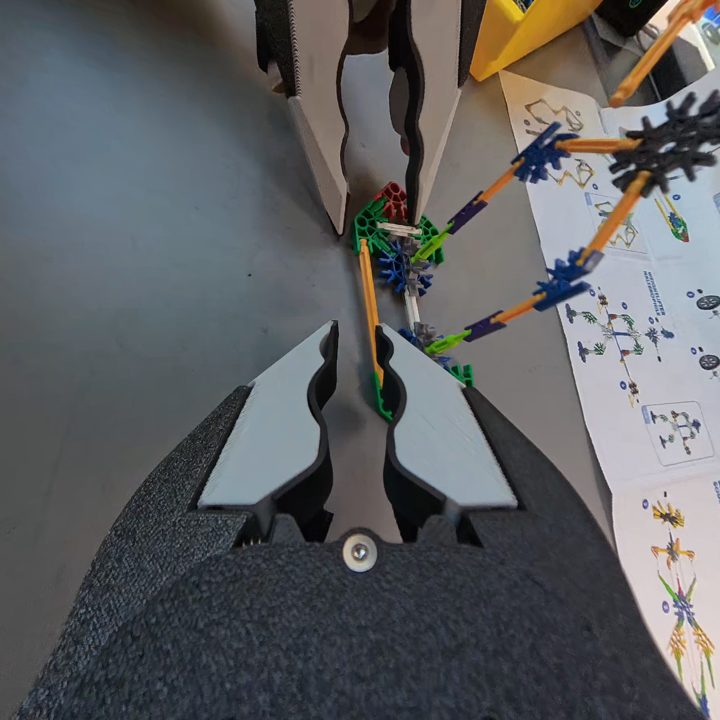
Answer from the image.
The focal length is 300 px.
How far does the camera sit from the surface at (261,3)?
The camera is 11.5 centimeters from the surface at (261,3).
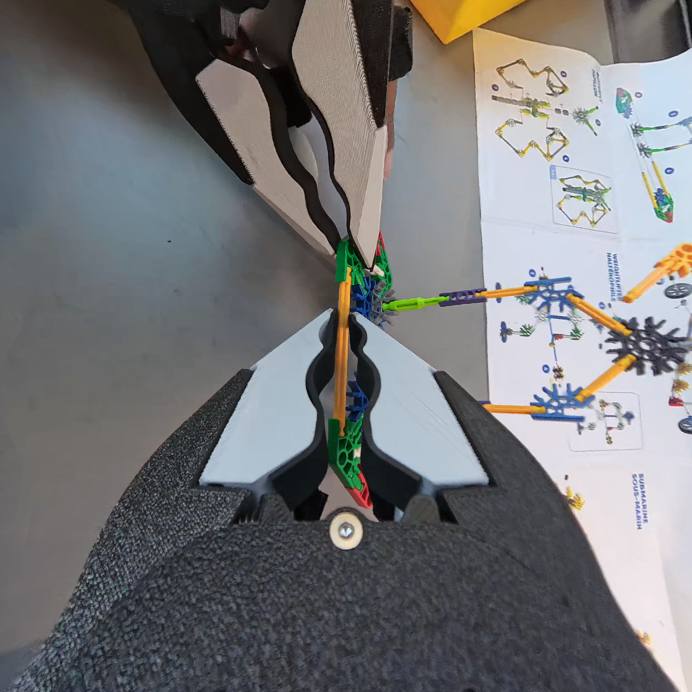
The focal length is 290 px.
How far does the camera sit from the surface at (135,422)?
The camera is 16.2 centimeters from the surface at (135,422).
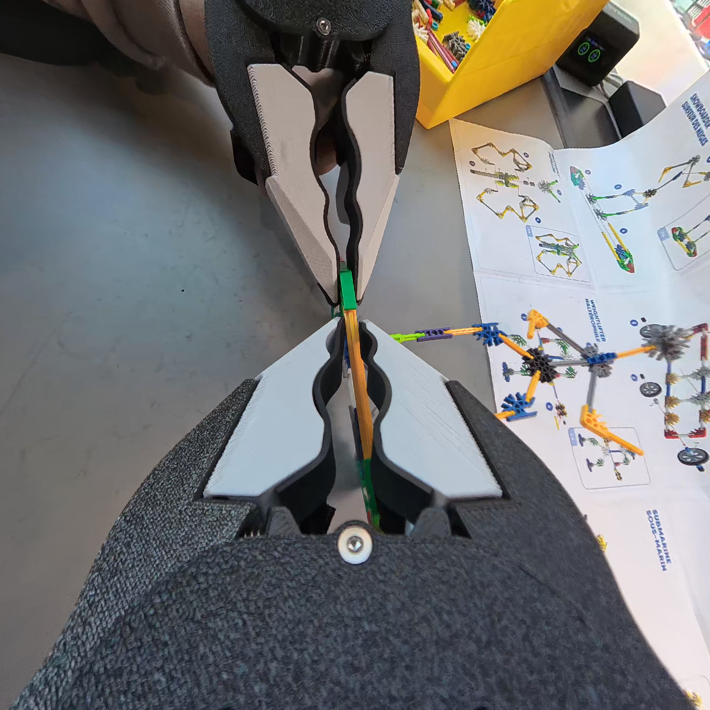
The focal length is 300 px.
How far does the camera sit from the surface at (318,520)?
The camera is 16.9 centimeters from the surface at (318,520).
